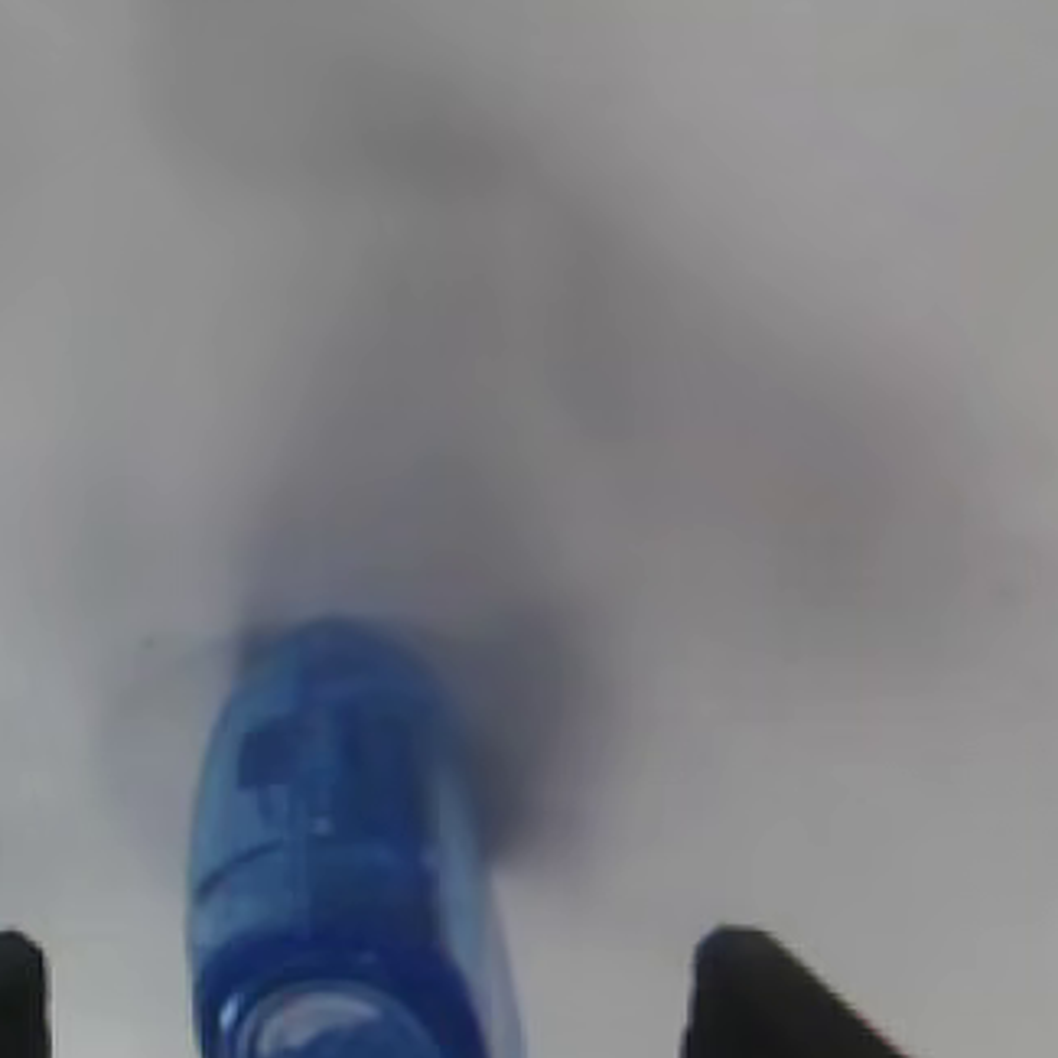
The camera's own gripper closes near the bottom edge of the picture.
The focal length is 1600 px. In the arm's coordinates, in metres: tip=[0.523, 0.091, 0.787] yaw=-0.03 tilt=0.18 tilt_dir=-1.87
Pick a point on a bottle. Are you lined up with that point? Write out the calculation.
Bottle: pixel (353, 997)
Spot straight below the gripper: (367, 1050)
Offset right in the image ≈ -0.001 m
Offset up in the image ≈ 0.019 m
Image right, in the arm's axes = (cos(yaw), sin(yaw)) = (cos(-0.03), sin(-0.03)) = (1.000, -0.030)
Image up, in the arm's axes = (-sin(yaw), cos(yaw)) = (0.030, 1.000)
Move = offset right * image right + offset up * image up = -0.001 * (1.000, -0.030) + 0.019 * (0.030, 1.000) = (0.000, 0.019) m
New position = tip + move = (0.523, 0.091) + (0.000, 0.019) = (0.523, 0.110) m
Length of the move = sqrt(0.000^2 + 0.019^2) = 0.019 m
Lined up (within 0.02 m)? 0.019 < 0.02, so yes
